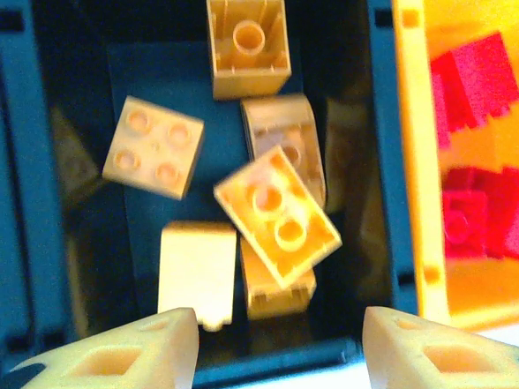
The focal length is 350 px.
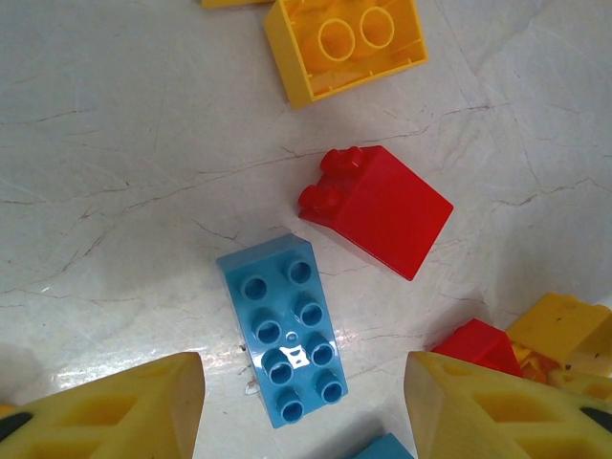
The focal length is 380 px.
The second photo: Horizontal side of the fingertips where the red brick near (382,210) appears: right
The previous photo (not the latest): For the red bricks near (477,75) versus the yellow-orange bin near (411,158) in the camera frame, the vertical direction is up.
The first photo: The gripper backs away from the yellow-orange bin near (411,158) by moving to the left.
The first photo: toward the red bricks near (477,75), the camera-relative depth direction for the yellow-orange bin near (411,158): farther
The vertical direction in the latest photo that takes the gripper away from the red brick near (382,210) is down.
